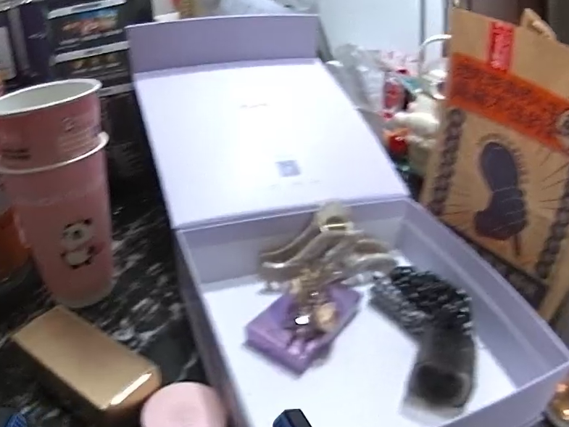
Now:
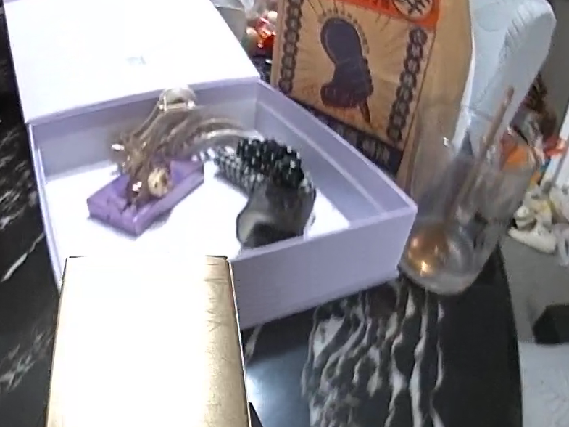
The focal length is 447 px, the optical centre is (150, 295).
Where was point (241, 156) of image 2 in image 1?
[399, 287]
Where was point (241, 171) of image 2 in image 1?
[400, 304]
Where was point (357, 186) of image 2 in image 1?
[516, 334]
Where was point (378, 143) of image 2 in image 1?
[525, 278]
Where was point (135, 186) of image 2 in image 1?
[301, 318]
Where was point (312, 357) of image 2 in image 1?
out of view
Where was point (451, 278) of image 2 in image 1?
out of view
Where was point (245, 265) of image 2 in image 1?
out of view
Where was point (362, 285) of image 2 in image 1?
out of view
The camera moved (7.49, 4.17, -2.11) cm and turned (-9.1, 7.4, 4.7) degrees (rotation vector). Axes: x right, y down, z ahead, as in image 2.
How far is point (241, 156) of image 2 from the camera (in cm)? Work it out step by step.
Match in image 1: (399, 287)
Lens distortion: too large to triangulate
Depth by eye: about 35.2 cm
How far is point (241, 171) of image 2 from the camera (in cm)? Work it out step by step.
Match in image 1: (400, 304)
Lens distortion: too large to triangulate
Depth by eye: about 34.1 cm
